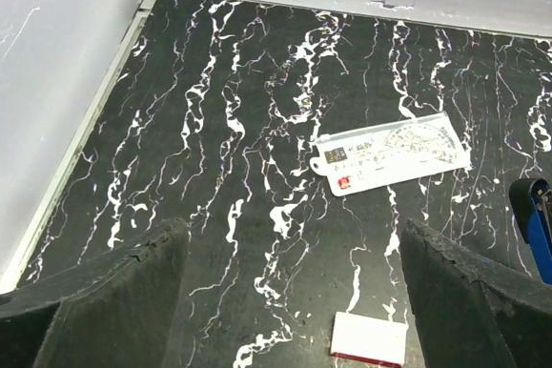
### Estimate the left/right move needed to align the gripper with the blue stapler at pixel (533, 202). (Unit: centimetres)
20.6 to the right

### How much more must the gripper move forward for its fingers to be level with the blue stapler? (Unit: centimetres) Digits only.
13.0

